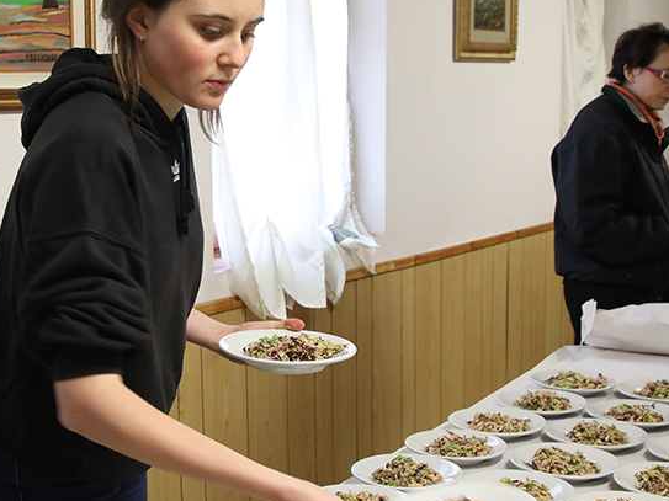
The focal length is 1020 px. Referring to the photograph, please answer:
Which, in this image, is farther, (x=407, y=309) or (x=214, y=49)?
(x=407, y=309)

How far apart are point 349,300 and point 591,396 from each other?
1264mm

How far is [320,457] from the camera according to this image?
3449 mm

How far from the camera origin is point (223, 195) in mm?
2971

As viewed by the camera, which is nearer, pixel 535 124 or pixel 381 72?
pixel 381 72

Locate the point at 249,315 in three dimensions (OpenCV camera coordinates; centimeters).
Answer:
(-25, 19, 304)

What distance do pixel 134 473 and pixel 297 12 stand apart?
222cm

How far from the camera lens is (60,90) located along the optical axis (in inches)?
49.9

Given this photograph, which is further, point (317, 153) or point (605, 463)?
point (317, 153)

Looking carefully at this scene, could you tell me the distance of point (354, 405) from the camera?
3.63 m

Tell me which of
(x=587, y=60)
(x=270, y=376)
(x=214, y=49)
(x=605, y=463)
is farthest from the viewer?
(x=587, y=60)

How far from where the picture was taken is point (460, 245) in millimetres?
4291

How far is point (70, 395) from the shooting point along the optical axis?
3.67 feet

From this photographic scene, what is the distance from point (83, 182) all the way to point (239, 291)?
1856 mm

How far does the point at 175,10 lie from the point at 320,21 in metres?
2.35

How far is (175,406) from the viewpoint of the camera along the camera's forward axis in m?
2.70

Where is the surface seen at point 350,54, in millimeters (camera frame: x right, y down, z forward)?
(52, -707, 3742)

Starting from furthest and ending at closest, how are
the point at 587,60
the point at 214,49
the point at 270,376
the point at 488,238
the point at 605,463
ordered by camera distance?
the point at 587,60, the point at 488,238, the point at 270,376, the point at 605,463, the point at 214,49

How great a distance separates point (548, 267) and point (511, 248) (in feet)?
1.57

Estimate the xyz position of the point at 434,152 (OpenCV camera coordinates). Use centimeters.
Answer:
(38, -38, 407)

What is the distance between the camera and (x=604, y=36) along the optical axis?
19.3ft

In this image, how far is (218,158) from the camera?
9.70ft

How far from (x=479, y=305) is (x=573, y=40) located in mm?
1640
